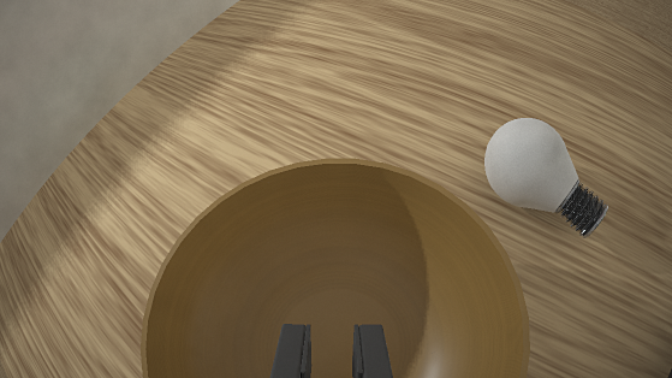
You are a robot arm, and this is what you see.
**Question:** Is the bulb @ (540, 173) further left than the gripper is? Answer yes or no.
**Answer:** No.

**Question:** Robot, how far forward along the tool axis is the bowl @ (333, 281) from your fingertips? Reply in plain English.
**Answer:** Estimated 3.2 inches.

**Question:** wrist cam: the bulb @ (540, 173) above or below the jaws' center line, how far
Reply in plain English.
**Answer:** 1.8 inches up in the tool frame.

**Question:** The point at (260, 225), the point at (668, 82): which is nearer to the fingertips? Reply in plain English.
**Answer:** Closer one's the point at (260, 225).

